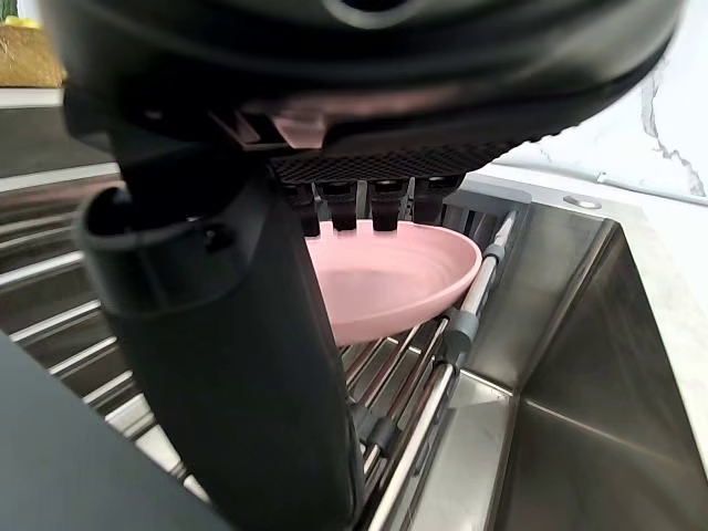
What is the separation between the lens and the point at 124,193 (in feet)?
0.17

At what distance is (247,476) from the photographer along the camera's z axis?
0.218 feet

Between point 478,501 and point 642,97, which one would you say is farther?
point 642,97

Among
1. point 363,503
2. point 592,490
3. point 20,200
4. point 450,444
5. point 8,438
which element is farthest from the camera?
point 450,444

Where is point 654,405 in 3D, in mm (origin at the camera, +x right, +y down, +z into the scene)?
(109, 51, 121)

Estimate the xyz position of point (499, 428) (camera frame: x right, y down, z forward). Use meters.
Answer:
(0.130, 0.149, 0.308)

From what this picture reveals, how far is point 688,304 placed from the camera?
154 millimetres

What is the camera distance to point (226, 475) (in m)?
0.07

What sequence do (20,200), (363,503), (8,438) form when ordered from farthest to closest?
(20,200), (363,503), (8,438)

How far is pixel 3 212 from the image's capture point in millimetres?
201

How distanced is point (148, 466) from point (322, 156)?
0.227 feet

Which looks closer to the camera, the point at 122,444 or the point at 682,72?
the point at 122,444

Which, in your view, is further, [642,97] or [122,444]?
[642,97]

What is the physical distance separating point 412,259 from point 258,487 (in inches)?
7.41

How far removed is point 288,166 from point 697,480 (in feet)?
0.43

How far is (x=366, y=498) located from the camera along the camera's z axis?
0.11 m

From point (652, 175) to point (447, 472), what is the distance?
368 mm

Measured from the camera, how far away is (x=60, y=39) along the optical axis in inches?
1.67

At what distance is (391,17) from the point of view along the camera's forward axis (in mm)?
39

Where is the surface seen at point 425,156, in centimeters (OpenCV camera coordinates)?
(1.4, -2.4, 7.0)

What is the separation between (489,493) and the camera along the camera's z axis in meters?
0.26

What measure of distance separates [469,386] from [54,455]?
13.40 inches

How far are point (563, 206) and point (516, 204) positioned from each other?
3.6cm
